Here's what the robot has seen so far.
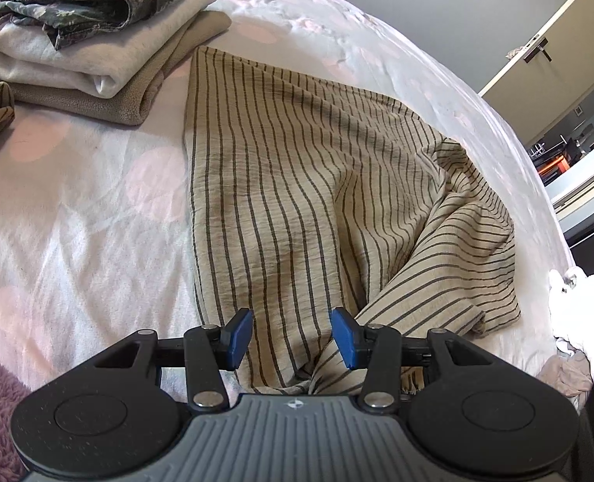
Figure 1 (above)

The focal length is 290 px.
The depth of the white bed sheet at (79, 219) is 16.6 cm.
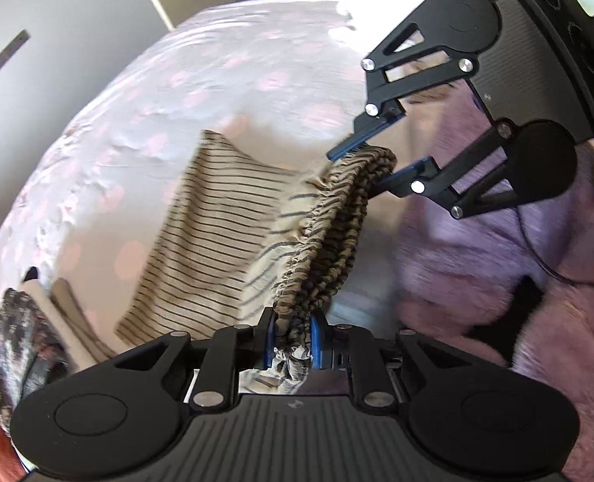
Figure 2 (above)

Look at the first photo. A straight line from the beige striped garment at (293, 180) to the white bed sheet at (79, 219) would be 17.9 cm long.
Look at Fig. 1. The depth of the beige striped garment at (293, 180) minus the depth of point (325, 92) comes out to -8.4 cm.
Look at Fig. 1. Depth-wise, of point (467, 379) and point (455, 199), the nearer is point (467, 379).
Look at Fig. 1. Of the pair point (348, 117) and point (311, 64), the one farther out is point (311, 64).
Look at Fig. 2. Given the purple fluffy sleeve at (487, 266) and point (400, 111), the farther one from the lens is the purple fluffy sleeve at (487, 266).
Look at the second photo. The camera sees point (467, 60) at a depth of 11.2 cm.
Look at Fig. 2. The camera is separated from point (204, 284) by 35.9 cm.
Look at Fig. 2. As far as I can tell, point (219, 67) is 62.6 cm from the camera.
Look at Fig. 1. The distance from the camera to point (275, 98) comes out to 29.7 cm.
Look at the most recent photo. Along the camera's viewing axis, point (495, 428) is 4.2 cm out.
